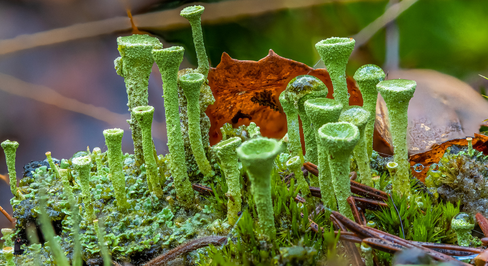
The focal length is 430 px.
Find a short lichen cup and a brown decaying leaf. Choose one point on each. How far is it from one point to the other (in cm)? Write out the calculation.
Short lichen cup: at (173, 119), depth ≈ 4.6 cm
Brown decaying leaf: at (258, 92), depth ≈ 6.2 cm
Gap in the image plane ≈ 1.1 cm
Depth gap = 6.2 - 4.6 = 1.6 cm
Distance = √(gap in the image plane² + depth gap²) = √(1.1² + 1.6²) = 1.9 cm
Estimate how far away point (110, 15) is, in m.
0.063
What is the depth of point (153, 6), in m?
0.064
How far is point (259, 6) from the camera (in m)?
0.064
